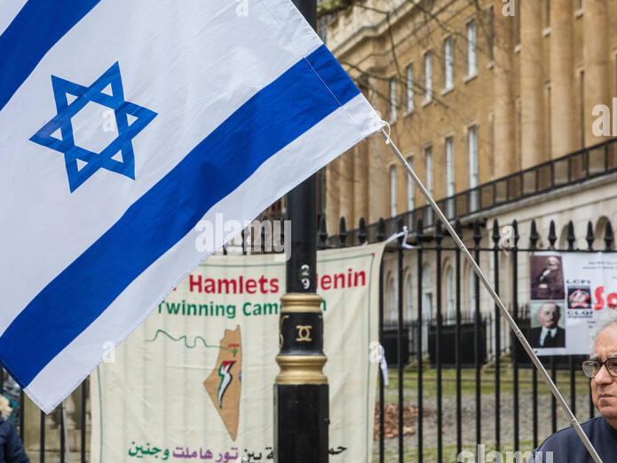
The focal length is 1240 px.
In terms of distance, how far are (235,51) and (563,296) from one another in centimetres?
557

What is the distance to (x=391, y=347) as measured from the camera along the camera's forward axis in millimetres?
26993

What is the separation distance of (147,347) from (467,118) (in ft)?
153

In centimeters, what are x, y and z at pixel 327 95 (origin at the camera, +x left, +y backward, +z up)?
(-6, -429, 47)

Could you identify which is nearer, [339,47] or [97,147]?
[97,147]

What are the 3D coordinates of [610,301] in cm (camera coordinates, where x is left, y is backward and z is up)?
(-226, -938, -53)

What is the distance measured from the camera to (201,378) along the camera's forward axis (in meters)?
8.60

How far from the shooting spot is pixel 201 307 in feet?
28.4

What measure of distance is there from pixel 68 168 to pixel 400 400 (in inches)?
179

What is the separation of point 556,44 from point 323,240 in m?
38.2

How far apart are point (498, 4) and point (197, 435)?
130 feet

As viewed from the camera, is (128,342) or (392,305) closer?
(128,342)

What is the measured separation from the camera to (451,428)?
17.5 m

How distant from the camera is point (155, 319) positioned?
339 inches

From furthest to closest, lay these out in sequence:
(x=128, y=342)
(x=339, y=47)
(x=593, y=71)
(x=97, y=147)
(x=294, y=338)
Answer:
(x=339, y=47), (x=593, y=71), (x=128, y=342), (x=294, y=338), (x=97, y=147)

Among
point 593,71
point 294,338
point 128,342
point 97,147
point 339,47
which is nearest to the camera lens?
point 97,147

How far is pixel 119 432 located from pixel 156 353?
62 centimetres

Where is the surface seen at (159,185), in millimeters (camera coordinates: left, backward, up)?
(513, -4242, 159)

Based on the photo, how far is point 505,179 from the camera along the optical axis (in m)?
48.0

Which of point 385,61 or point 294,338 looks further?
point 385,61

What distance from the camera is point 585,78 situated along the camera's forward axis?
43.0 metres

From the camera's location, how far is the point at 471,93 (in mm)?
53837

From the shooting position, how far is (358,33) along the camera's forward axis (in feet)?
177
